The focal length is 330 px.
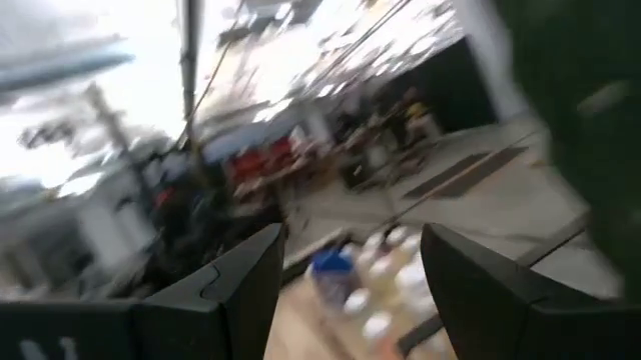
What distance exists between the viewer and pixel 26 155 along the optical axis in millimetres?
3263

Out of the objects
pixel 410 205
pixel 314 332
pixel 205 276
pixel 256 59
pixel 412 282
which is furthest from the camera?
pixel 256 59

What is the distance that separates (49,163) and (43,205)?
1.447 feet

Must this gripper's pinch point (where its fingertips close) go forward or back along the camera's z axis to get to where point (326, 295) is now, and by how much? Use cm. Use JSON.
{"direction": "forward", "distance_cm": 34.9}

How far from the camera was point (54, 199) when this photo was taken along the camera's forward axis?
335.9cm

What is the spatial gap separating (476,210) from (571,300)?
119.43 inches

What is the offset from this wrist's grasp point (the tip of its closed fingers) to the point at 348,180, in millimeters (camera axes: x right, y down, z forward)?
(307, -56, 4495)

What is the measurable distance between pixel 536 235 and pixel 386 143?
2794 millimetres

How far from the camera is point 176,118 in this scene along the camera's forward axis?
3.833m

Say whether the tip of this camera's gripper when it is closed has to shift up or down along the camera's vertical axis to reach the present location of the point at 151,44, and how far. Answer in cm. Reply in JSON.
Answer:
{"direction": "up", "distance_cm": 132.0}

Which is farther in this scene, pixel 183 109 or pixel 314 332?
pixel 183 109

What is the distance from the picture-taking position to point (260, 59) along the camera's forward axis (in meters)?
3.780

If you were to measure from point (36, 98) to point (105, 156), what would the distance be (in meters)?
0.797

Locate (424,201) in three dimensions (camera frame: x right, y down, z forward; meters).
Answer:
(1.073, 0.200, 3.531)

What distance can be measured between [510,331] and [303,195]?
4.417 m

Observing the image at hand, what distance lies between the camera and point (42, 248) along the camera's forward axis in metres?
3.318

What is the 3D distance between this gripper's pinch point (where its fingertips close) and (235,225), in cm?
53.2

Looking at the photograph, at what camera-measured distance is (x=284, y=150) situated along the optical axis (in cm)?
435.9

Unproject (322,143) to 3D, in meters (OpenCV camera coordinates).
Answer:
(-0.050, -0.548, 4.490)

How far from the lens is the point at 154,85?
3.386 metres

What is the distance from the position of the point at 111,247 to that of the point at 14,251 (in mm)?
836

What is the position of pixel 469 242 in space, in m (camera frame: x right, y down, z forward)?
(0.038, 0.016, 0.087)

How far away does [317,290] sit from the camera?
470 millimetres

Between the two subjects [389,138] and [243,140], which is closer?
[243,140]

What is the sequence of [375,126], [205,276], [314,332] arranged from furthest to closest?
[375,126] → [314,332] → [205,276]

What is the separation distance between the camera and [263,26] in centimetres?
329.4

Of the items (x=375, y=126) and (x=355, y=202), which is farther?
(x=375, y=126)
